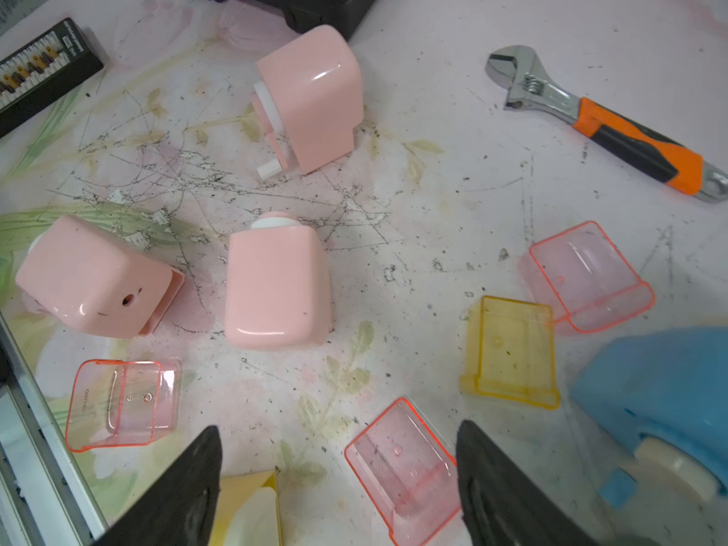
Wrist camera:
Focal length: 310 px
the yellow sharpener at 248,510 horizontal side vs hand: left
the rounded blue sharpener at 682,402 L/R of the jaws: right
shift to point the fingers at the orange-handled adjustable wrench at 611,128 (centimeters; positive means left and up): [-22, 7]
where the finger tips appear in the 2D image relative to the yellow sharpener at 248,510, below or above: above
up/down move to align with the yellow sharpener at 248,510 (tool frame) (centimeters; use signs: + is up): -8
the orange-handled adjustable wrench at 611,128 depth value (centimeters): 24
